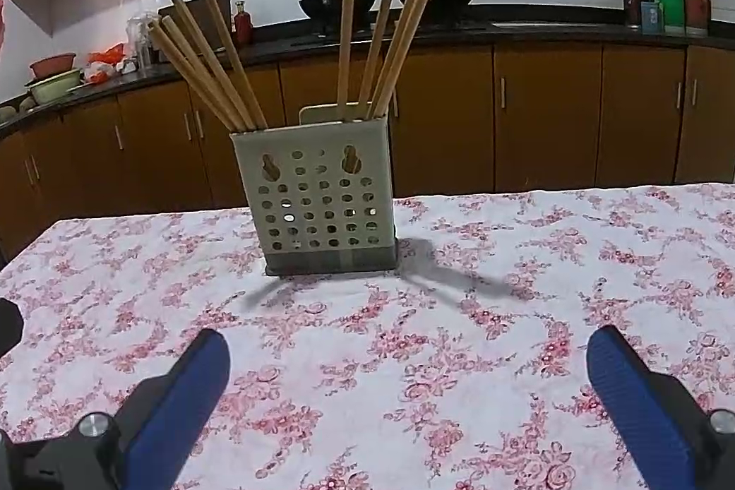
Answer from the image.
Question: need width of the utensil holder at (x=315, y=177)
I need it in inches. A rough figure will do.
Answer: That'd be about 5 in.

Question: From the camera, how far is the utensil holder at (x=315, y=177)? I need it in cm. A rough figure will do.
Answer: Close to 36 cm.

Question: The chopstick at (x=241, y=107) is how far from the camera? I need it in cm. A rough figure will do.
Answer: Estimated at 33 cm.

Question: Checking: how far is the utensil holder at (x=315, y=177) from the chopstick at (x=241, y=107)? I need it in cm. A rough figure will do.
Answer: I'd say 9 cm.

